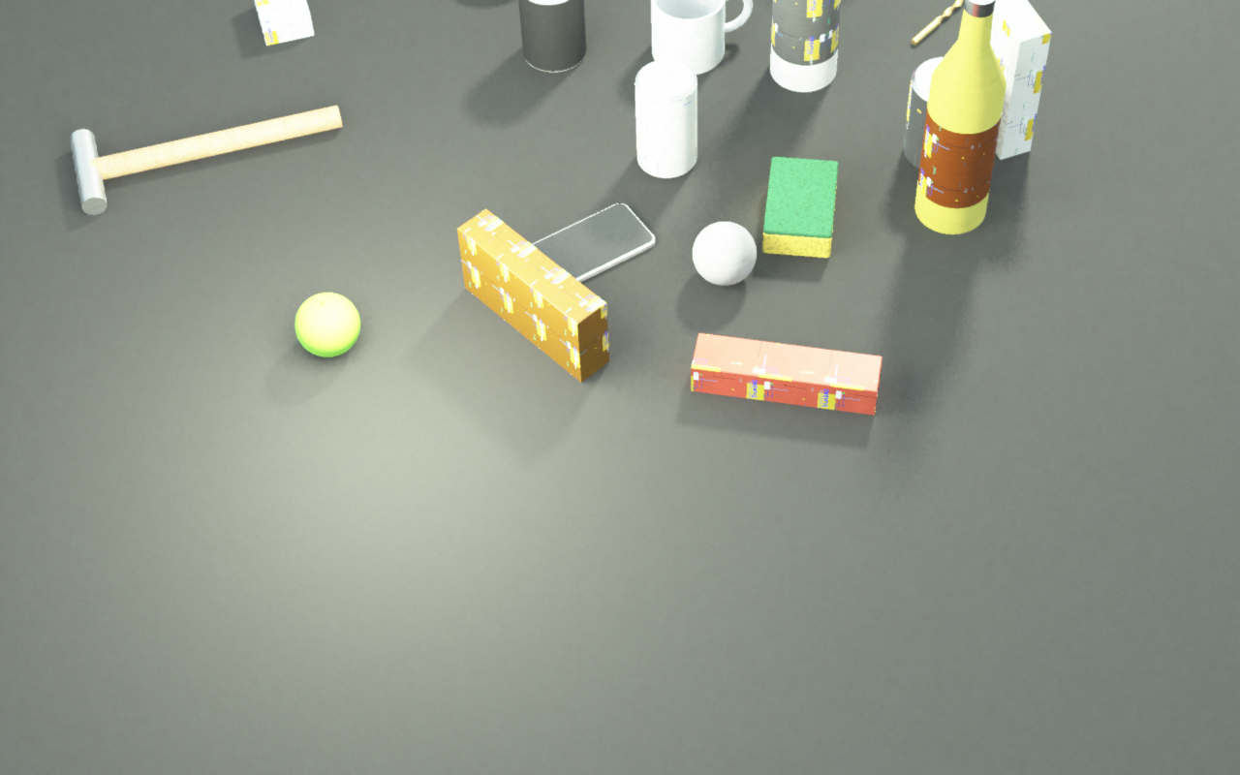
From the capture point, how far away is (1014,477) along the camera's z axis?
1988mm

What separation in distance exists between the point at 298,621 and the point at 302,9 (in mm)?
822

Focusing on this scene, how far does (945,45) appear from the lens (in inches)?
93.36

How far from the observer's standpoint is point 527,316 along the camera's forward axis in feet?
6.825

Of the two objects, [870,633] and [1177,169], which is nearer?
[870,633]

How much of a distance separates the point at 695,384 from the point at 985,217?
1.294ft

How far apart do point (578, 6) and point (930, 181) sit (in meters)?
0.457

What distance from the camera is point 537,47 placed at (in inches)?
91.83

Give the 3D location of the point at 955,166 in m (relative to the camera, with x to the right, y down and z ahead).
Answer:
(0.346, -0.228, 2.107)

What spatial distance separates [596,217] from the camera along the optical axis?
2.206m

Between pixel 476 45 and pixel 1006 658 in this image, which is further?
pixel 476 45

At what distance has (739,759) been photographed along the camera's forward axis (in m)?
1.806

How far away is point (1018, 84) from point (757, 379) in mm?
447

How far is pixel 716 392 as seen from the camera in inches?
81.05

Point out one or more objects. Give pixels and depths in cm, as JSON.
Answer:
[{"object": "bottle", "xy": [962, 128], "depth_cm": 206.5}, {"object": "box", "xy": [535, 294], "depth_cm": 203.7}]

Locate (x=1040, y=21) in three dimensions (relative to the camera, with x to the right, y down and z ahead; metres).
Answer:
(0.440, -0.382, 2.135)

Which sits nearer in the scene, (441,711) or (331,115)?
(441,711)

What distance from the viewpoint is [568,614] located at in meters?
1.905
